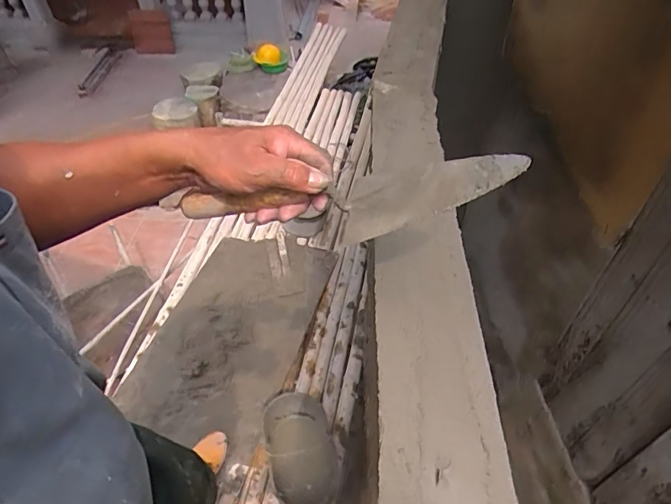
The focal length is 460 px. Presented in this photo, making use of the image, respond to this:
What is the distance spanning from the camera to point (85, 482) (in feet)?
0.92

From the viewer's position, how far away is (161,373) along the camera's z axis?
1514 mm

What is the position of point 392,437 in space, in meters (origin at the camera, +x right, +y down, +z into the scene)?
(0.052, 0.168, 0.418)

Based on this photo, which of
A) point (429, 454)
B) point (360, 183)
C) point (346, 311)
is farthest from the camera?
point (346, 311)

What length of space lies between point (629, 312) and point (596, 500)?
2.259ft

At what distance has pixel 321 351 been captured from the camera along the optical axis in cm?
157.9

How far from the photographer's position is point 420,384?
45.4 cm

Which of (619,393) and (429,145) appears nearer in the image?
(429,145)

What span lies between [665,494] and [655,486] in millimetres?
35

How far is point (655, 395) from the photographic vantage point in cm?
119.9

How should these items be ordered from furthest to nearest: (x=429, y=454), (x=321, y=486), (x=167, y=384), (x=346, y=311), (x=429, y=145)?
(x=346, y=311)
(x=167, y=384)
(x=321, y=486)
(x=429, y=145)
(x=429, y=454)

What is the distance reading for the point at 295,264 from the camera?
71.46 inches

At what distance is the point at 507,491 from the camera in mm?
389

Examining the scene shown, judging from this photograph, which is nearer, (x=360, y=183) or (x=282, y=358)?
(x=360, y=183)

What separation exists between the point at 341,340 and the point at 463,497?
48.05 inches

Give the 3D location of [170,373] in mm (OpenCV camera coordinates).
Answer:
(-536, 395, 1496)

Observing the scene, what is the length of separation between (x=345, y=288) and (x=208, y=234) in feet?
2.16

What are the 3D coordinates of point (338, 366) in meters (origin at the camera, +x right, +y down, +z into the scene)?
(0.011, 0.383, 1.545)

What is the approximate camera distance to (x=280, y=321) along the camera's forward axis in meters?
1.65

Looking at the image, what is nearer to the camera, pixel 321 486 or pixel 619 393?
pixel 321 486

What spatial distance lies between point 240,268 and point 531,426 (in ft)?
4.39

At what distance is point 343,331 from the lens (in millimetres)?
1631

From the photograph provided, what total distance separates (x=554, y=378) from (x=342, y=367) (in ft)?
2.62
